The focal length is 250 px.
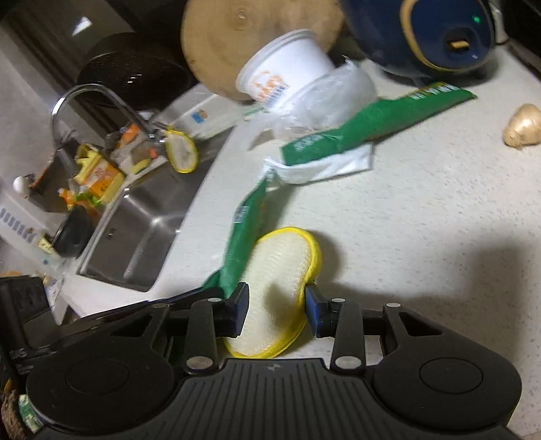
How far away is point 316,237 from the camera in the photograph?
8.45 inches

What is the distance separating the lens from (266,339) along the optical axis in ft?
0.466

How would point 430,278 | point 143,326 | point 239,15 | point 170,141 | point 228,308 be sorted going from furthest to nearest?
point 170,141
point 239,15
point 430,278
point 228,308
point 143,326

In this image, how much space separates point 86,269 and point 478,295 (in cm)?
98.1

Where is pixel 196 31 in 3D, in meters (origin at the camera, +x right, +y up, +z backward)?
(-0.168, 0.428, -0.400)

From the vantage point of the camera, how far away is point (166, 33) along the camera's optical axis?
0.416m

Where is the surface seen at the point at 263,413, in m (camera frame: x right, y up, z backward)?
(-0.002, -0.037, -0.041)

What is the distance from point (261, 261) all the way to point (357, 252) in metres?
0.074

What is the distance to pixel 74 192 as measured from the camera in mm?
809

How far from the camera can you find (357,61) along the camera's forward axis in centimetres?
37.5

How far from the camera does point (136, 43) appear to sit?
0.371 meters

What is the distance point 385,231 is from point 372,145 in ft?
0.344

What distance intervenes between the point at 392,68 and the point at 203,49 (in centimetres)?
40.2

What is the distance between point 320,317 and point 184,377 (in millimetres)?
62

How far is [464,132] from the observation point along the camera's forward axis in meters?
0.181

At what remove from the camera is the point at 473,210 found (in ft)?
0.473

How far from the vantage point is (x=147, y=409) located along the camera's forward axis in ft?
0.123

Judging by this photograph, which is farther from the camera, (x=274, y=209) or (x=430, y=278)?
(x=274, y=209)

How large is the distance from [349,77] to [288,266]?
192mm

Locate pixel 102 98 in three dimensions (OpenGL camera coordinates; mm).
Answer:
(-518, 397, -552)

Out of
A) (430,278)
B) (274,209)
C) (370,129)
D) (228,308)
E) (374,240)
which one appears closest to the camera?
(228,308)

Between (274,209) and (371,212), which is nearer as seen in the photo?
(371,212)
